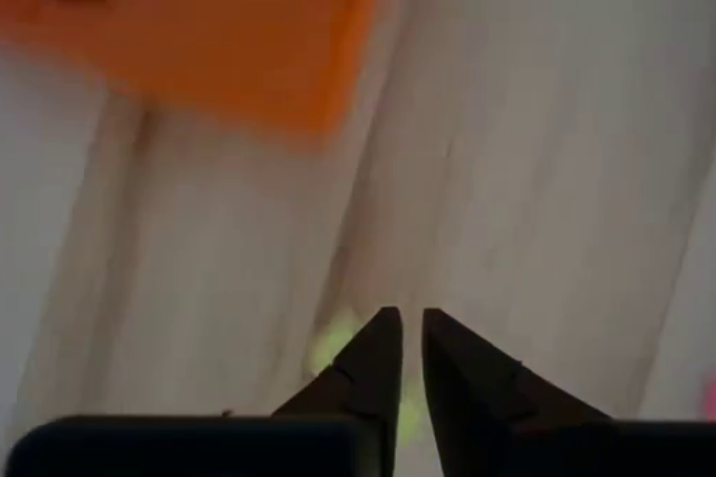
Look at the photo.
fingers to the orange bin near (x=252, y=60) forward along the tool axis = 0.084 metres
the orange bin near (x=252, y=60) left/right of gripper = left
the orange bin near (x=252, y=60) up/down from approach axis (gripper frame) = up: 0.066 metres
